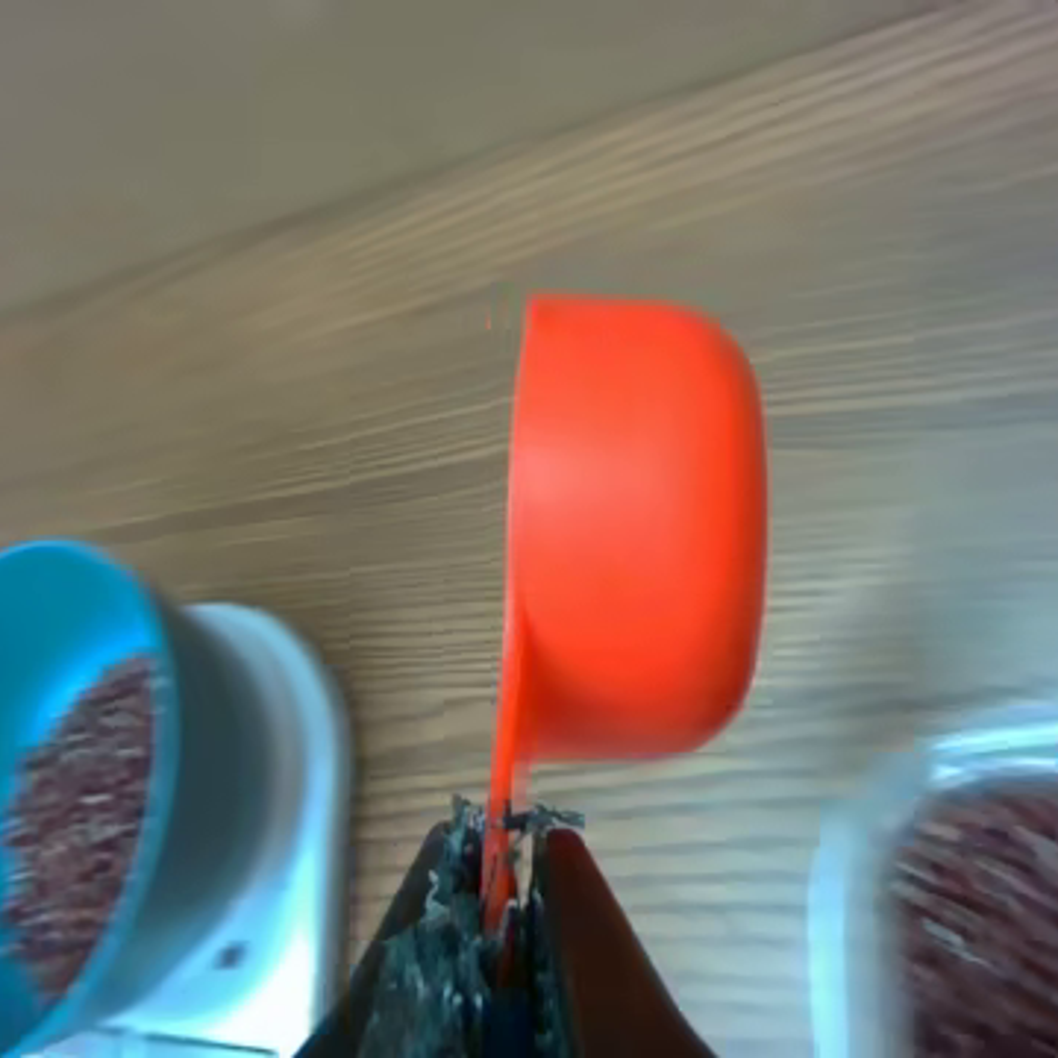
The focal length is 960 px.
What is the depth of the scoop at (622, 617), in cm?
10.8
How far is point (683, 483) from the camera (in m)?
0.101
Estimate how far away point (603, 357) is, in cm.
10.8
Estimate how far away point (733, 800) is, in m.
0.296
